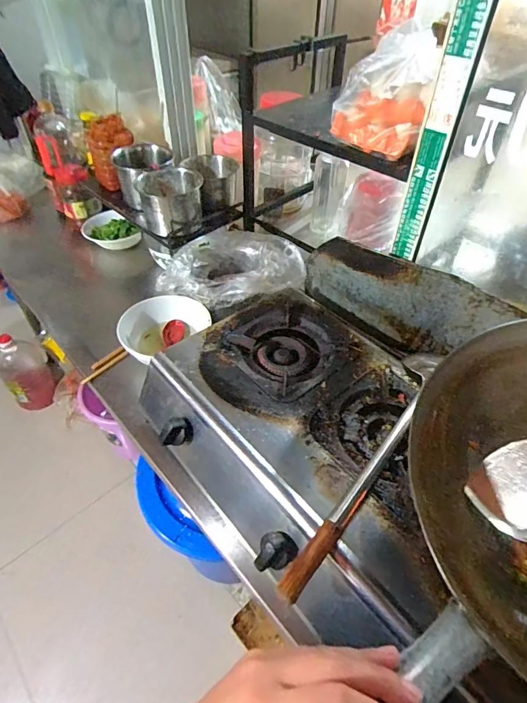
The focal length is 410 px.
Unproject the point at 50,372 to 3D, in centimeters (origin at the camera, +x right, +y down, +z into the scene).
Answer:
(-85.2, 8.2, 165.1)

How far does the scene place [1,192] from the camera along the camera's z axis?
1101 mm

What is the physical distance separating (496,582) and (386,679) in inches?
9.85

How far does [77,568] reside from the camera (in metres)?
1.407

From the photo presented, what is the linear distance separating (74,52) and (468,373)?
1.362 m

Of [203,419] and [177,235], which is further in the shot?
[177,235]

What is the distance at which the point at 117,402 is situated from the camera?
775 millimetres

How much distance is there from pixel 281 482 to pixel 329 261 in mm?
428

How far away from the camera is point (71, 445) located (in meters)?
1.447

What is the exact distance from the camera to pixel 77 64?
1.168m

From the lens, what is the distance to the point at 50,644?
4.351 feet

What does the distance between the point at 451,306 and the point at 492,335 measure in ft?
0.560

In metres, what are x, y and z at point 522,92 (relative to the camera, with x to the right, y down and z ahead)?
(0.305, -0.305, 0.457)

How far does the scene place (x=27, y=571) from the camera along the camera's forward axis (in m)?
1.344

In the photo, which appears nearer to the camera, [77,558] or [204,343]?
[204,343]

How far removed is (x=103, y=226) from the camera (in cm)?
102.8

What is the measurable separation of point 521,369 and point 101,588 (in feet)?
4.851

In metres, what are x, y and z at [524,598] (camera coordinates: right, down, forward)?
(0.263, 0.247, 0.413)

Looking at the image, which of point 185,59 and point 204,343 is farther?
point 185,59

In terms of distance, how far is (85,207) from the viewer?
105.5 cm

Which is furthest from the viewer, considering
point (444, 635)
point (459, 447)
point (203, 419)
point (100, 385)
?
point (100, 385)

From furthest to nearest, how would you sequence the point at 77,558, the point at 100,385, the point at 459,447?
the point at 77,558 > the point at 100,385 > the point at 459,447

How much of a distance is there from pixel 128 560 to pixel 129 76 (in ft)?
5.195
